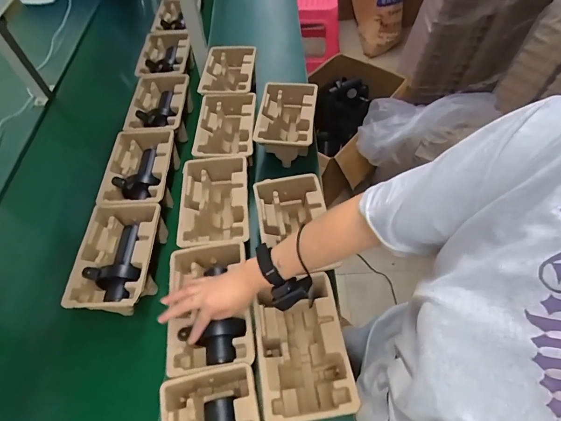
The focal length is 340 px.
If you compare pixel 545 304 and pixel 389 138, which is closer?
pixel 545 304

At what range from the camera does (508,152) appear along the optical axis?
247 millimetres

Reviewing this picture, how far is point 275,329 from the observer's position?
597 millimetres

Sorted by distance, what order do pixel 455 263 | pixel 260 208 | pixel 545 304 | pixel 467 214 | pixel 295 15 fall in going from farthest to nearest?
pixel 295 15 > pixel 260 208 > pixel 455 263 > pixel 467 214 > pixel 545 304

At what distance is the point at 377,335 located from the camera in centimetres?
60.3

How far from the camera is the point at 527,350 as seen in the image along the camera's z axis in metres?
0.198

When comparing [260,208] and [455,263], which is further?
[260,208]

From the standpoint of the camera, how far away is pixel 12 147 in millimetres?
1011

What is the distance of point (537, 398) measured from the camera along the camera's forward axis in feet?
0.637

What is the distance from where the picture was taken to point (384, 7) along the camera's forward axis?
77.44 inches

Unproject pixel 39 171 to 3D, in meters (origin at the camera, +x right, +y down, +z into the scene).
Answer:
(-0.799, -0.129, 1.113)

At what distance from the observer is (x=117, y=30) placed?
1.425 m

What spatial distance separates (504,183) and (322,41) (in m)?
2.155

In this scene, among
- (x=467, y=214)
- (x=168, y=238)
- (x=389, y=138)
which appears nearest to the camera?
(x=467, y=214)

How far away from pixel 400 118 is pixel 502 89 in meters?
0.463

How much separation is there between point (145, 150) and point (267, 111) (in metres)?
0.330

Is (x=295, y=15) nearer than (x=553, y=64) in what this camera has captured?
No

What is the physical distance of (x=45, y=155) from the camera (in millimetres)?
1144

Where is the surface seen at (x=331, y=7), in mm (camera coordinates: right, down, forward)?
(260, -1043, 1719)

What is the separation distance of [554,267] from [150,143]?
83.8cm

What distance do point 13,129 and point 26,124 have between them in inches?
1.54

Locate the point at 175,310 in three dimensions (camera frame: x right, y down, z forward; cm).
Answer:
(-17.7, 16.8, 56.5)

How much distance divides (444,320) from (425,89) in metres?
1.566
